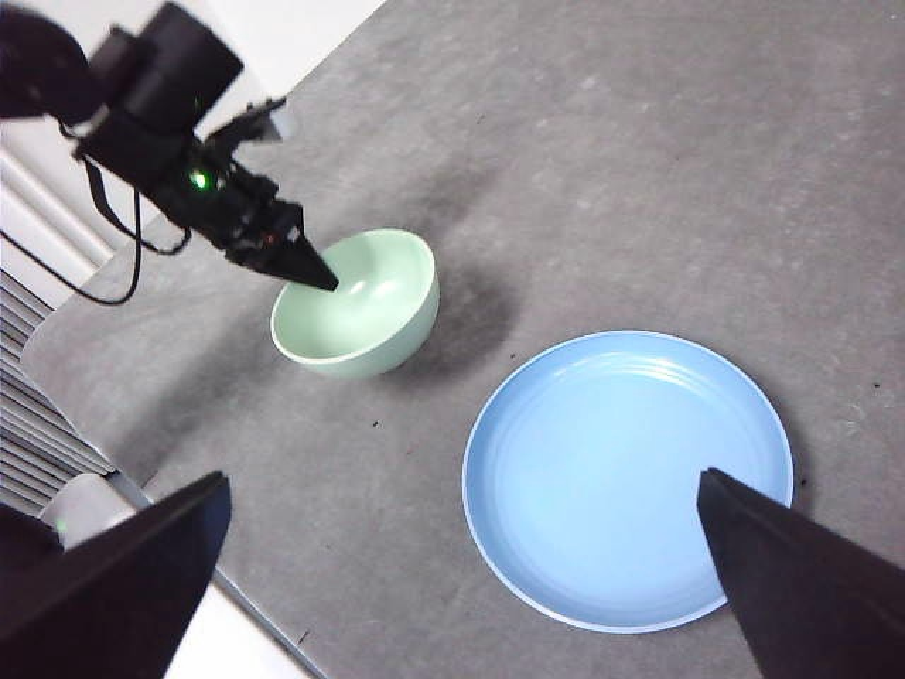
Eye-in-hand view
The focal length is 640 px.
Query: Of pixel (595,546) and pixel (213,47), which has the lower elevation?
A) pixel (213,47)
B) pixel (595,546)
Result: B
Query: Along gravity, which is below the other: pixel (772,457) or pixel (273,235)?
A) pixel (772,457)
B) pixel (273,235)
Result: A
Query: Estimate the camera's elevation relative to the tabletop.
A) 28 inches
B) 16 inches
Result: B
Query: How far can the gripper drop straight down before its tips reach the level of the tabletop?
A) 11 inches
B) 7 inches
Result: A
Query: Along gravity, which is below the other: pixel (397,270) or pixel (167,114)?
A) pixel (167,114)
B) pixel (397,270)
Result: B
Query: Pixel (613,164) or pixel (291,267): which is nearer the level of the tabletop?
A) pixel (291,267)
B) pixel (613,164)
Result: B
